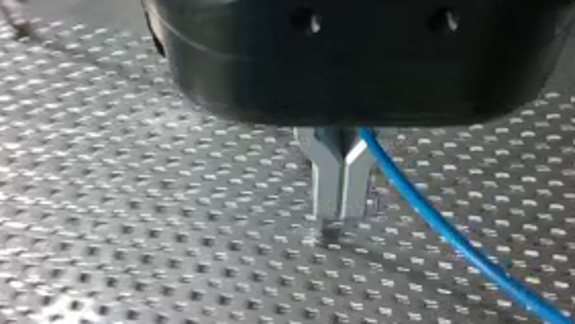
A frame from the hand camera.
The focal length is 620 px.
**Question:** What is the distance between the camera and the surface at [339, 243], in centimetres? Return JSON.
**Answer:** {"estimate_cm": 44.9}

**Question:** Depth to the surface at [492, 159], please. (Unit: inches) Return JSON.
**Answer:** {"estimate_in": 18.9}

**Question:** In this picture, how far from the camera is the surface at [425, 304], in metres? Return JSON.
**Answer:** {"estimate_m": 0.431}

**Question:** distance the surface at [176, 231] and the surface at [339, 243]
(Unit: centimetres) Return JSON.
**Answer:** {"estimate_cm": 12.0}

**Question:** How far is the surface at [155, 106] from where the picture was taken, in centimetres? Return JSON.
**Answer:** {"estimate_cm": 50.3}

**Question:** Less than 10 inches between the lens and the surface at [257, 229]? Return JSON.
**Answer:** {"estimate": false}

